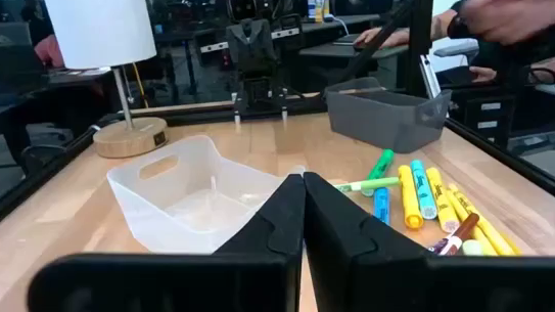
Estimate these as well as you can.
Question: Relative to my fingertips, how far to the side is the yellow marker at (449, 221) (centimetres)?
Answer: For the yellow marker at (449, 221): 18.3 centimetres to the right.

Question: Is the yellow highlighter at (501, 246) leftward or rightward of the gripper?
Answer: Right, no doubt.

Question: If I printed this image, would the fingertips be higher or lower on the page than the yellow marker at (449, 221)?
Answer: The fingertips are higher in the image.

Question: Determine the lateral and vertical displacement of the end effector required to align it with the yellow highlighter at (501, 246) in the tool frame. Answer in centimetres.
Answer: In the end effector's frame, pointing the fingers straight at the yellow highlighter at (501, 246) calls for a shift of 21.0 centimetres to the right and 15.7 centimetres down.

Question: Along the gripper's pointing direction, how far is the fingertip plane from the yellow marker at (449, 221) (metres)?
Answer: The yellow marker at (449, 221) is 0.211 metres ahead.

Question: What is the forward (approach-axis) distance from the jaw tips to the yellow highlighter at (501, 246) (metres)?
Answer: 0.165 metres ahead.

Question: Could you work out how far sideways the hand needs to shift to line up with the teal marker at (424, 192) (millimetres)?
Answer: Maybe 174 millimetres to the right.

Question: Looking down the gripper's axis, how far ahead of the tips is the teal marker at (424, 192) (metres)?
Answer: The teal marker at (424, 192) is 0.259 metres ahead.

